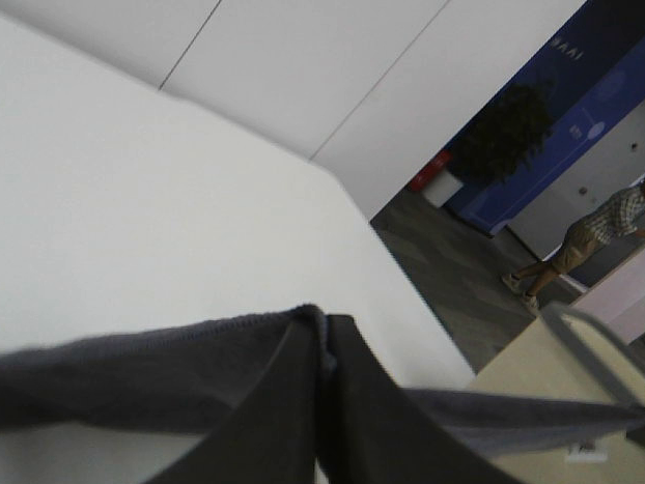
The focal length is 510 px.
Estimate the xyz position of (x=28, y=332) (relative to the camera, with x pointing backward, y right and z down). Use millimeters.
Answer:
(-352, -199, 61)

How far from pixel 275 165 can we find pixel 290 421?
2.935 ft

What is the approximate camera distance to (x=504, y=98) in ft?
16.542

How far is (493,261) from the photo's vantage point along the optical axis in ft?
16.874

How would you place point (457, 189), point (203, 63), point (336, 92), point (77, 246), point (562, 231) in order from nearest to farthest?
point (77, 246) → point (203, 63) → point (336, 92) → point (457, 189) → point (562, 231)

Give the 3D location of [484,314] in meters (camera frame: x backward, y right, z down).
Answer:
(-3.663, 1.144, 0.509)

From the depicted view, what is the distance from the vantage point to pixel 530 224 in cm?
702.5

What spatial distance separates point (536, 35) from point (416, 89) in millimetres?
340

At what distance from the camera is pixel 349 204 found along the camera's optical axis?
1.082 metres

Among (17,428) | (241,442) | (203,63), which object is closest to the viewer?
(241,442)

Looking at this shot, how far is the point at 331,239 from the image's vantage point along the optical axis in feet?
2.822

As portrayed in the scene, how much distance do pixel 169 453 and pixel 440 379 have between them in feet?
1.568

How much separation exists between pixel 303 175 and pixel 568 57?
5.101m

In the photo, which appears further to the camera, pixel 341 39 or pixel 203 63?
pixel 341 39

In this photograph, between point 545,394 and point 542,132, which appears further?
point 542,132

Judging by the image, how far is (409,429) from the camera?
75 millimetres

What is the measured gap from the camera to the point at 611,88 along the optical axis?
5153 mm

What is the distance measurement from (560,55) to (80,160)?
18.375 ft

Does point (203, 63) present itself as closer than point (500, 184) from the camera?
Yes

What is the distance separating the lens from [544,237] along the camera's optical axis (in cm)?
698.1

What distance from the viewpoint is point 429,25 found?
105.2cm

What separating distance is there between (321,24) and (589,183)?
673.2 cm

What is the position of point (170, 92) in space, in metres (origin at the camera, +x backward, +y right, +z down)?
(-0.903, -0.271, -0.266)
